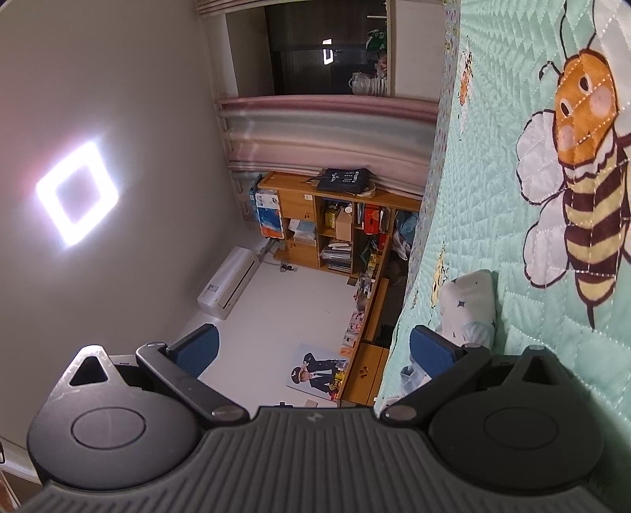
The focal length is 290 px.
* **camera distance the wooden shelving near (335, 221) minus the surface at (408, 173):** 0.45 m.
* **lens-to-surface at (392, 287) distance:** 2.45 m.
* **the surface at (232, 294) depth from viewpoint:** 2.99 m.
* **the surface at (146, 237) camera depth:** 2.17 m.
* **viewer distance to the surface at (195, 190):** 2.65 m.
* **the surface at (388, 66) z distance from camera:** 1.97 m.
* **the surface at (431, 124) distance from viewpoint:** 2.01 m.
